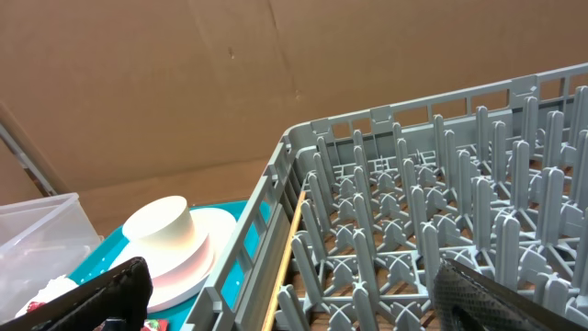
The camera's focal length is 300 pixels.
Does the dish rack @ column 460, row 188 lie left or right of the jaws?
right
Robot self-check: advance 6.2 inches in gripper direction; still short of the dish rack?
yep
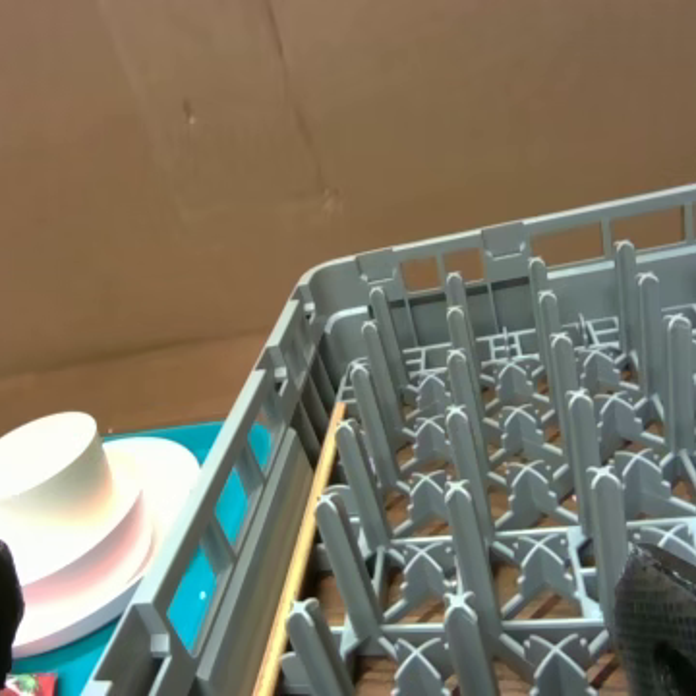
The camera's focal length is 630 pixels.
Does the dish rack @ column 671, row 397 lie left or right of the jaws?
right
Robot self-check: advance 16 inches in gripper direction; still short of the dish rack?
nope
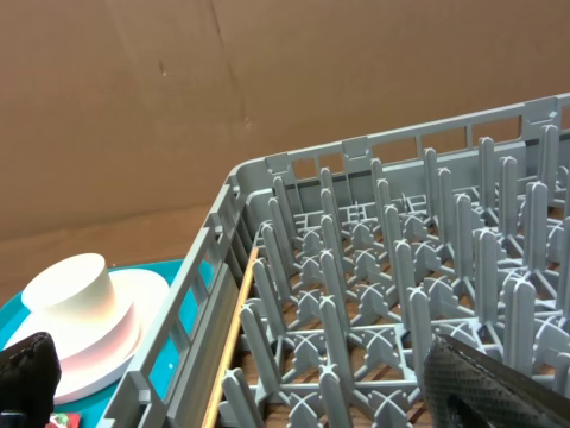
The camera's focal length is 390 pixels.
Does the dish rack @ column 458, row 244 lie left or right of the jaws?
right
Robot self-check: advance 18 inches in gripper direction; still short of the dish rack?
nope
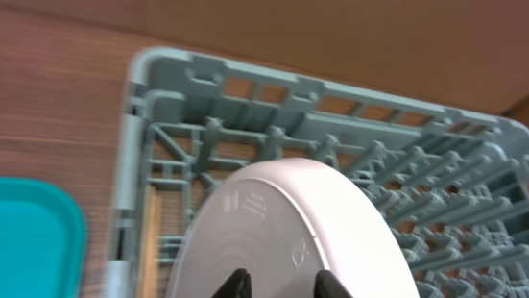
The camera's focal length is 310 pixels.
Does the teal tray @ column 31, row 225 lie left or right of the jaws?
left
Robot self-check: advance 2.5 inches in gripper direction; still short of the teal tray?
yep
